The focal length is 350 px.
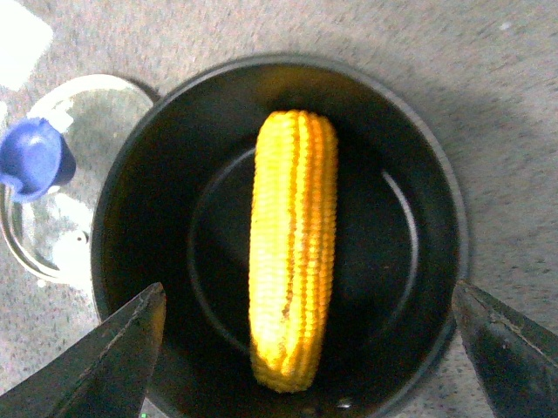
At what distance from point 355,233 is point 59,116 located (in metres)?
0.265

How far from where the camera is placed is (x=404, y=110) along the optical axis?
138 millimetres

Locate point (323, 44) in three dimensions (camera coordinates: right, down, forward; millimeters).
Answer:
(31, -118, 243)

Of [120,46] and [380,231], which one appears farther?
[120,46]

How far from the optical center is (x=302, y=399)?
0.176 m

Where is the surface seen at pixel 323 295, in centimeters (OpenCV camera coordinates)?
(2.3, 4.4, 18.6)

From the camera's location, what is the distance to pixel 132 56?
0.939 ft

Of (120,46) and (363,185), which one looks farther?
(120,46)

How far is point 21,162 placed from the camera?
0.231m

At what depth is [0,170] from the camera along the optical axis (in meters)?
0.228

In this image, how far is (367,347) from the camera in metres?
0.197

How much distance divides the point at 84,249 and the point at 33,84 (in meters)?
0.170

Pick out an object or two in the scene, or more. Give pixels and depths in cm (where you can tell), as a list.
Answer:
- pot (435, 226)
- corn (294, 245): 18.2 cm

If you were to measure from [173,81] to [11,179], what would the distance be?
0.132 m

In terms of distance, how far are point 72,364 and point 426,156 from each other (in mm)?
137

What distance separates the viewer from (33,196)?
217 mm

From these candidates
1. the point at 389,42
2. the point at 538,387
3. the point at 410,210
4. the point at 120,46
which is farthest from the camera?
the point at 120,46

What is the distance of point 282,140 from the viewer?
185mm
